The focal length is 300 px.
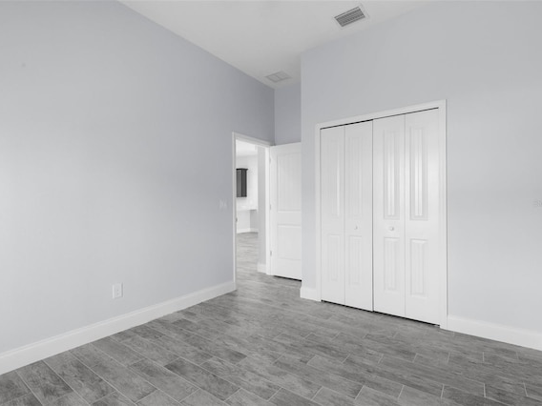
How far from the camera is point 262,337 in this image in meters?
2.76

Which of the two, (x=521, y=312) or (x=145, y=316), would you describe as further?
(x=145, y=316)

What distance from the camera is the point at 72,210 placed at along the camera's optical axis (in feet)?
8.36

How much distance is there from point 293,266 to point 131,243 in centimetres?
259

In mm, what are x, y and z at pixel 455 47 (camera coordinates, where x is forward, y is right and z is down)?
(2896, 1741, -1474)

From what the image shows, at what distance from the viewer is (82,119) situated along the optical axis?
8.61 ft

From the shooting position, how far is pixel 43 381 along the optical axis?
2.07 m

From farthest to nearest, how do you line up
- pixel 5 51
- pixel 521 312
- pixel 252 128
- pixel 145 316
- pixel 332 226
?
1. pixel 252 128
2. pixel 332 226
3. pixel 145 316
4. pixel 521 312
5. pixel 5 51

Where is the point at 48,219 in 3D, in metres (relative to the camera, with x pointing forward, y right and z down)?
(2.40, -1.82, 0.14)

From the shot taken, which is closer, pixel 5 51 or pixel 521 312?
pixel 5 51

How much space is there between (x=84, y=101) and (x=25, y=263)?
4.74 feet

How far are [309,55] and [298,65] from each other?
0.46 m

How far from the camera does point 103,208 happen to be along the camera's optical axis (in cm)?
278

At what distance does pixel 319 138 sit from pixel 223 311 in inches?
93.2

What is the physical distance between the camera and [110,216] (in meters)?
2.83

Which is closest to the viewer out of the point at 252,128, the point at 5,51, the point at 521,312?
the point at 5,51

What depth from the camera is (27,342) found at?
2.29 meters

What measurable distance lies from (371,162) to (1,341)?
365 cm

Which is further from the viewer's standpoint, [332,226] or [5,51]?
[332,226]

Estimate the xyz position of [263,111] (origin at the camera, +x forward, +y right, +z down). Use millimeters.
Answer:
(4850, -120, -1484)

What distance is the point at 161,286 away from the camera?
3303 millimetres

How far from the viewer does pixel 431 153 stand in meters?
3.02

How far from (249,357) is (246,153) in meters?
9.29
